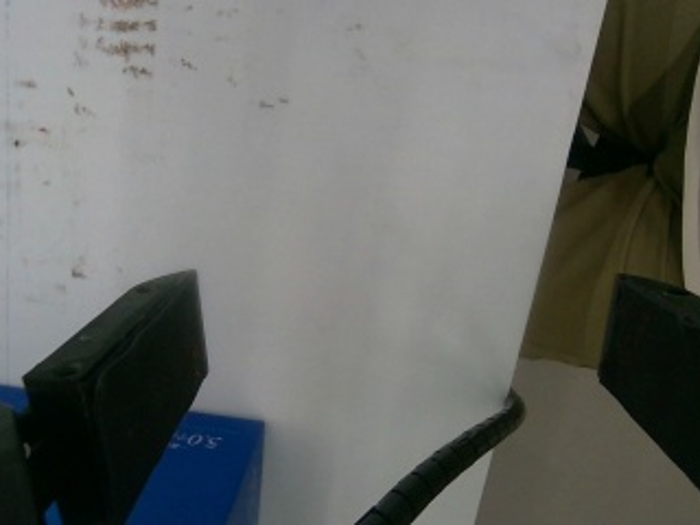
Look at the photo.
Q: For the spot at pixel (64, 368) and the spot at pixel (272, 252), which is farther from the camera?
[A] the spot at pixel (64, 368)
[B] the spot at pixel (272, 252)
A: [B] the spot at pixel (272, 252)
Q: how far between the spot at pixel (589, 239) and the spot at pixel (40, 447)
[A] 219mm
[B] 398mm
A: [B] 398mm
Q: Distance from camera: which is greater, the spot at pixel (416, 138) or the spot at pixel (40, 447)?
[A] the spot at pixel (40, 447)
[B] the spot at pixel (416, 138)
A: [B] the spot at pixel (416, 138)
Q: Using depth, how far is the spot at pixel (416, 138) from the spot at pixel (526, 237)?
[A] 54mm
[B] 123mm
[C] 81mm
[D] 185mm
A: [C] 81mm
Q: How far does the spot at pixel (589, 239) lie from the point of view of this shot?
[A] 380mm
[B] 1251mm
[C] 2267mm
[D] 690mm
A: [A] 380mm
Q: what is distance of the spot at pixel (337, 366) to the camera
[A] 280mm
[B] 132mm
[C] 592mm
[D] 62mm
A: [A] 280mm
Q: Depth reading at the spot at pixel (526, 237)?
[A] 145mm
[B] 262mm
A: [B] 262mm
